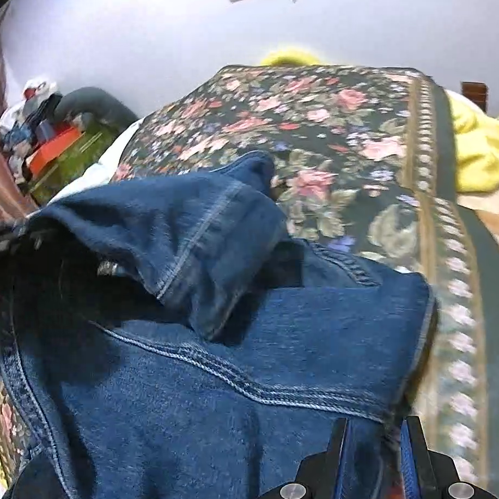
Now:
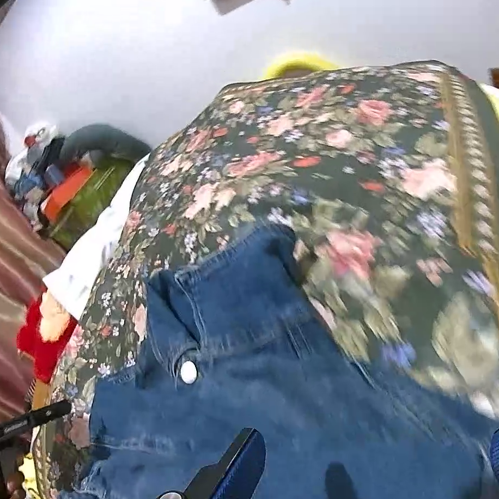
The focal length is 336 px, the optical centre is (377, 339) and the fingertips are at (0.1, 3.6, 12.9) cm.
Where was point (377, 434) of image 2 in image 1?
[317, 283]
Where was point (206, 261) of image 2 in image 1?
[197, 174]
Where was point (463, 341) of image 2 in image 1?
[390, 232]
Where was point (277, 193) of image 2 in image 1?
[263, 142]
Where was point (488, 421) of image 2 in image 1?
[404, 278]
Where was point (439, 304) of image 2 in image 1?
[376, 211]
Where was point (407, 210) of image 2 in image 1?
[363, 166]
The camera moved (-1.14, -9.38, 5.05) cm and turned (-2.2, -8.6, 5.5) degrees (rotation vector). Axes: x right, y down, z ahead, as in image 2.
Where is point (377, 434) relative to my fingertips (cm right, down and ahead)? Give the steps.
In image 1: (317, 283)
Lens distortion: small
Corrected for the turn = (317, 283) rotated by (2.2, 8.6, -5.5) degrees = (362, 274)
Parallax in y = 274 - 434 = -160 px
Pixels from centre = 274 - 339 = -65 px
Depth = (focal length · move down - pixels from centre · move ahead) / parallax = (336 · (-9.38) - (-65) · 5.05) / (-160) = (-3151.68 - (-328.25)) / (-160) = -2823.43 / (-160) = 17.6 cm
Right of the camera = (x - centre x) · depth / focal length = (377 - 377) · 17.6 / 336 = 0.0 cm
Down from the camera = (y - centre y) · depth / focal length = (434 - 339) · 17.6 / 336 = 5.0 cm
From the fingertips = (right, down, depth) - fingertips = (0.0, 5.0, 17.6) - (0.1, 3.6, 12.9) = (-0.1, 1.4, 4.7) cm
Between the fingers? no
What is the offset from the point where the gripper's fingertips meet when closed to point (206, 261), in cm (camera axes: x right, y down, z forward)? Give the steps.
In image 1: (197, 174)
Lens distortion: too large to triangulate
Estimated depth ≈ 24.7 cm
Right of the camera ≈ -14.1 cm
Down from the camera ≈ -6.4 cm
From the fingertips = (right, down, depth) - fingertips = (-14.1, -6.4, 24.7) - (0.1, 3.6, 12.9) = (-14.2, -10.0, 11.8) cm
Between the fingers? no
